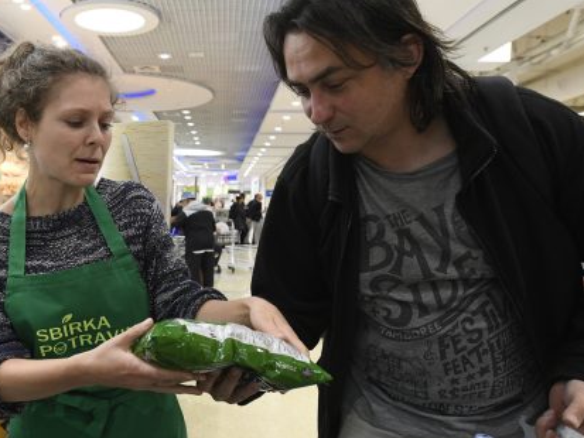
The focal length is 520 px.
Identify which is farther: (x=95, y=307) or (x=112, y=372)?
(x=95, y=307)

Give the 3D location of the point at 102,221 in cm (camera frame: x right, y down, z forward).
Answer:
(-43, 0, 113)

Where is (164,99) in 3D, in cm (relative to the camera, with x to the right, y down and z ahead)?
(-264, -248, 1053)

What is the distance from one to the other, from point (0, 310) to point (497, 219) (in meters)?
1.01

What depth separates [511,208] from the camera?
3.57ft

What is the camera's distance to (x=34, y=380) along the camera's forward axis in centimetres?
83

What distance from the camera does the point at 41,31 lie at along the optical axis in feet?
21.4

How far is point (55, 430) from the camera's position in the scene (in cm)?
105

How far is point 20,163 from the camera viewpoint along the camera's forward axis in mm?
1284

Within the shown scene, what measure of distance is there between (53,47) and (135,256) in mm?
513

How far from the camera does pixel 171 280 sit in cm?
118

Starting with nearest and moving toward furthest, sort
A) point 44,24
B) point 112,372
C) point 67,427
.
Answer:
point 112,372, point 67,427, point 44,24

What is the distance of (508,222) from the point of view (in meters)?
1.08

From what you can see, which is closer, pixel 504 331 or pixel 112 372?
pixel 112 372

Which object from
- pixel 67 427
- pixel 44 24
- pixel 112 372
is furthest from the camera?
pixel 44 24

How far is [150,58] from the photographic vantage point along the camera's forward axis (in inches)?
306

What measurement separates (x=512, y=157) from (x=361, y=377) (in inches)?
22.6

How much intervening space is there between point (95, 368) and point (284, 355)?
30cm

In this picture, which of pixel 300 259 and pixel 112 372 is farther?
pixel 300 259

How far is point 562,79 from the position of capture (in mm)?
10543

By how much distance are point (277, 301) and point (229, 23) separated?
5730mm

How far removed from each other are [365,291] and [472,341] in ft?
0.75

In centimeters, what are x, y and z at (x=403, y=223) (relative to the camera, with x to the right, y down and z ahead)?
(23, 1, 113)
